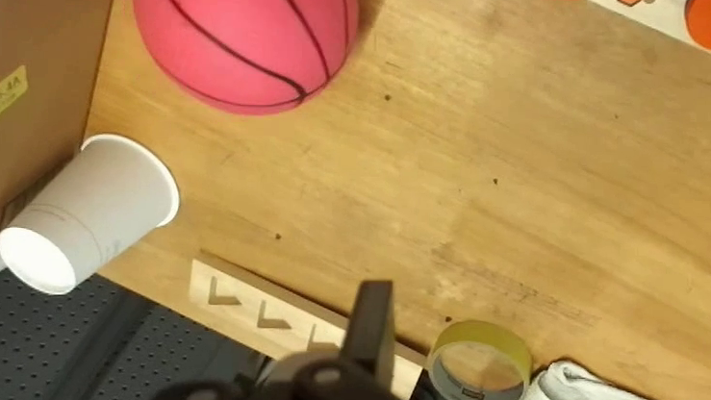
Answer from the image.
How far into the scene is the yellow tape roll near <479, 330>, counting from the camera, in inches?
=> 22.1 in
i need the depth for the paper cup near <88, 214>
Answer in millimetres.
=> 541 mm
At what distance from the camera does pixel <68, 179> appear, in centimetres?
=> 55.6 cm
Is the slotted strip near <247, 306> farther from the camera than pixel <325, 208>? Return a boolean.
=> true
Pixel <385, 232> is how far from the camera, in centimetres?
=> 54.9 cm
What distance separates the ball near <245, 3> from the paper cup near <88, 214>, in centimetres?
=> 24.0 cm
